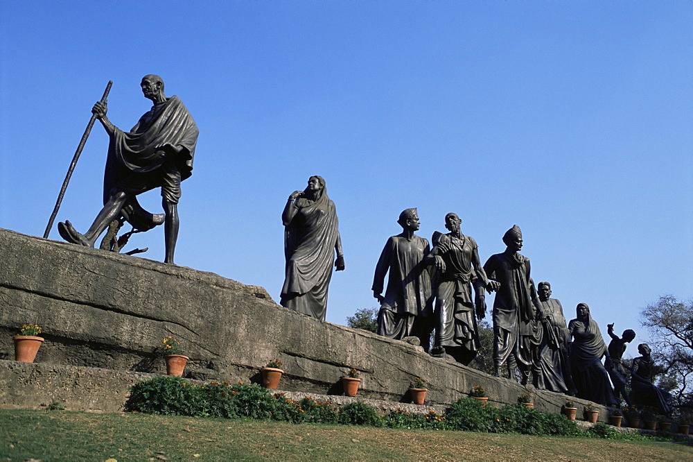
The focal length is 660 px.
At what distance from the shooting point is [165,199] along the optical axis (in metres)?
8.48

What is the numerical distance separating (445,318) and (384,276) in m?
1.37

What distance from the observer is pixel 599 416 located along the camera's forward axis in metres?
14.2

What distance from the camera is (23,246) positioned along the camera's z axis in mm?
6734

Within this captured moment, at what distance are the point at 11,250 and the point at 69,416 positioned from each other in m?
2.15

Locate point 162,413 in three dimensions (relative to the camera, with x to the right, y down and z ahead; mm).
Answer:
(-1711, 1698, 6133)

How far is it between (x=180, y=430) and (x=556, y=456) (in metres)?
4.47

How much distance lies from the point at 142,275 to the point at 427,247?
6.40 meters

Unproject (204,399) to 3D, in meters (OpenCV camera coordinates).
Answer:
(-1.40, 1.66, 6.49)

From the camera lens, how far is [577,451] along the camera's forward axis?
8.30 metres

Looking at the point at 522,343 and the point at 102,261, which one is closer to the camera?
the point at 102,261

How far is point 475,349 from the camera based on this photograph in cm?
1237

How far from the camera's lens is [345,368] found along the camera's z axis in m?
9.09

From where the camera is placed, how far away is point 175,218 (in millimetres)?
8492

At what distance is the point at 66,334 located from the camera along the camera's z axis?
6730 millimetres

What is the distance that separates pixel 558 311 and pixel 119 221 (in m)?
12.2

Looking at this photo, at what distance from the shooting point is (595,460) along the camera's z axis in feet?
25.6

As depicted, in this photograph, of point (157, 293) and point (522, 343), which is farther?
point (522, 343)

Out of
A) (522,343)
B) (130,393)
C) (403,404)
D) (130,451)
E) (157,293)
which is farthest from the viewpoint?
(522,343)

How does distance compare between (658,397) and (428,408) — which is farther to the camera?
(658,397)

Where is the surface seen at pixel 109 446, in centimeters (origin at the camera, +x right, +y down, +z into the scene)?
(-170, 154, 472)

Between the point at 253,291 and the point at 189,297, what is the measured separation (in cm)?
92

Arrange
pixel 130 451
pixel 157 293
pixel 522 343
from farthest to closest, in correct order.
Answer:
pixel 522 343 → pixel 157 293 → pixel 130 451
